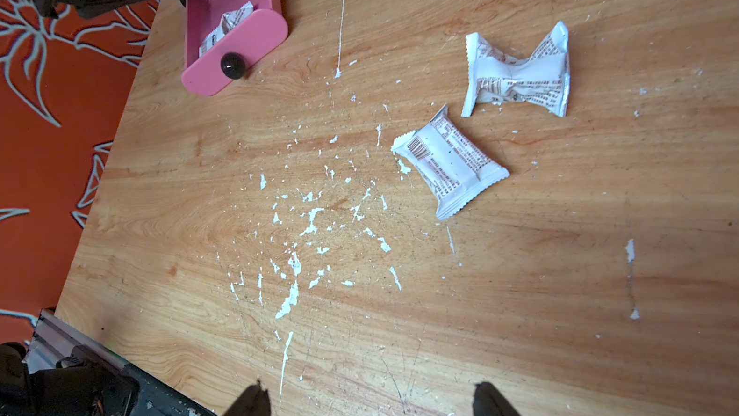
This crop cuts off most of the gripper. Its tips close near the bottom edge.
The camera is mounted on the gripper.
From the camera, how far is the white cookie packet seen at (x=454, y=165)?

22.4 centimetres

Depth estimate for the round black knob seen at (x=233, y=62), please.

40.6 centimetres

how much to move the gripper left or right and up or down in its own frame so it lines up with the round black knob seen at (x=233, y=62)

17.9 centimetres left, 8.0 centimetres up

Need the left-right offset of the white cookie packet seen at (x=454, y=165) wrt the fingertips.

5.9 centimetres right

